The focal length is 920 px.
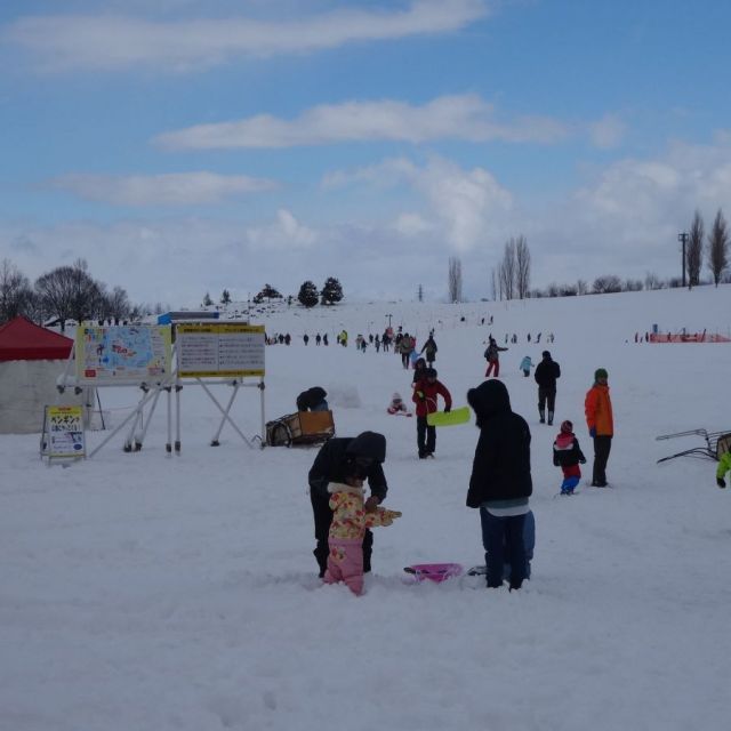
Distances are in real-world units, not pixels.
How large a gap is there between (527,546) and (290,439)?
10.6 m

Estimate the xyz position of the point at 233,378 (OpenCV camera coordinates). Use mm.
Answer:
(-2612, 260, 18219)

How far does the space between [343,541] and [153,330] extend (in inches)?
438

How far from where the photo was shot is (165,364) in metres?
17.3

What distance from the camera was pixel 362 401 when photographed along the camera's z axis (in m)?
28.4

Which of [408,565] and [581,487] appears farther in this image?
[581,487]

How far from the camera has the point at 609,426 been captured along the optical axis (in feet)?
44.0

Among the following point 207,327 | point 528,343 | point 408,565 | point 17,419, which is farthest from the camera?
point 528,343

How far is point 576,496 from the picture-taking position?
12.6 metres

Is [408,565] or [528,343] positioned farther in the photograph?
[528,343]

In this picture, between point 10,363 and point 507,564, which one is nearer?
point 507,564

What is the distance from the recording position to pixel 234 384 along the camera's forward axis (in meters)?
17.8

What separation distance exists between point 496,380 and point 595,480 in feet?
21.7

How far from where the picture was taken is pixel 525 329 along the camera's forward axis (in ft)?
221

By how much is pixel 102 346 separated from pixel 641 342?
1650 inches

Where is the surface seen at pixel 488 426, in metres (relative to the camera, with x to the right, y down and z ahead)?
(0.95, 0.47, 7.09)

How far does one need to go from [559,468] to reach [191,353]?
23.3 feet

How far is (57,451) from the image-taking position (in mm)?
15547

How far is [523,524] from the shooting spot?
709 centimetres

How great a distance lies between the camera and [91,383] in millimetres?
16547

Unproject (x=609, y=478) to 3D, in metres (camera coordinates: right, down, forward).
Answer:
(3.80, 1.75, 14.33)

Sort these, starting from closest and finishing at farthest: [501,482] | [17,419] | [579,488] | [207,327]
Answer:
[501,482]
[579,488]
[207,327]
[17,419]

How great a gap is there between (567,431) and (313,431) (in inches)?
250
